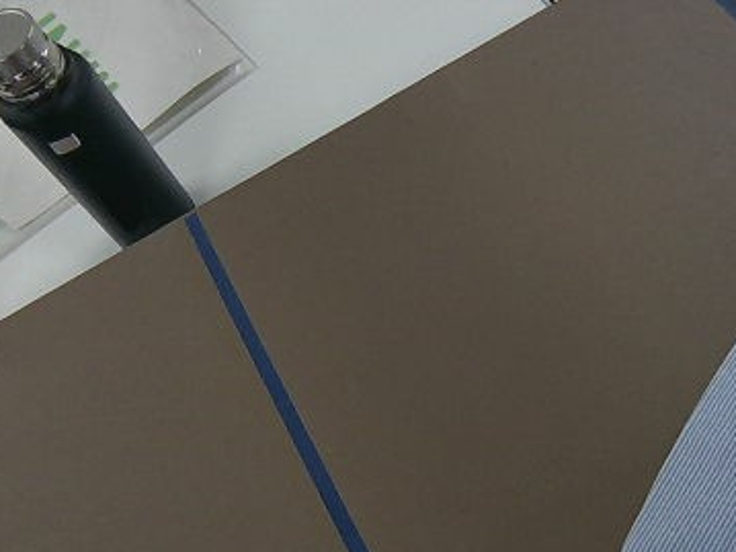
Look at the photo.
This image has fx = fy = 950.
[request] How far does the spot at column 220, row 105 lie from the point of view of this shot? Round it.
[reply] About 88 centimetres
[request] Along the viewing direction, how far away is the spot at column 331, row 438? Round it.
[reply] About 57 centimetres
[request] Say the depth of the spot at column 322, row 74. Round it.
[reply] About 87 centimetres
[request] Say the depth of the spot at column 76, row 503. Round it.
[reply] About 59 centimetres
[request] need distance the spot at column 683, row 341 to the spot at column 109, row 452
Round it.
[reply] About 36 centimetres
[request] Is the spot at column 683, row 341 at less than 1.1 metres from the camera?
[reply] Yep
